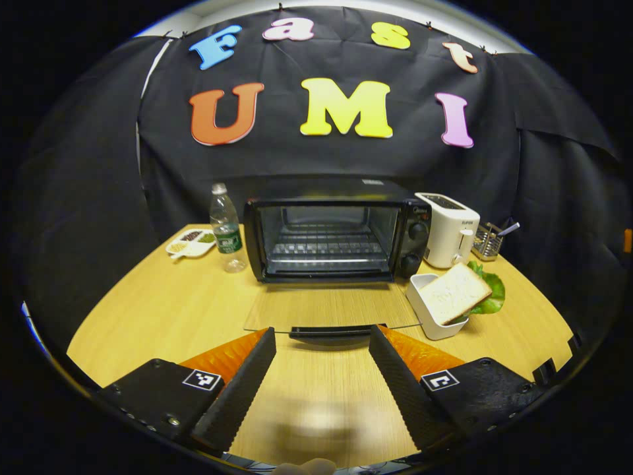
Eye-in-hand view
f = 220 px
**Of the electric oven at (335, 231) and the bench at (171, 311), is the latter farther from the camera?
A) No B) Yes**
A

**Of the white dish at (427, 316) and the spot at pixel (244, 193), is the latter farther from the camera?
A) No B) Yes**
B

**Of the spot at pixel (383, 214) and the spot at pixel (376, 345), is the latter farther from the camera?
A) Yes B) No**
B

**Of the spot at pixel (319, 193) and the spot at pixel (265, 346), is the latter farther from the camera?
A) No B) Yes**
A

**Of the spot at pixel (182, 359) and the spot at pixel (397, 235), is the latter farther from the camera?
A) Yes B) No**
A

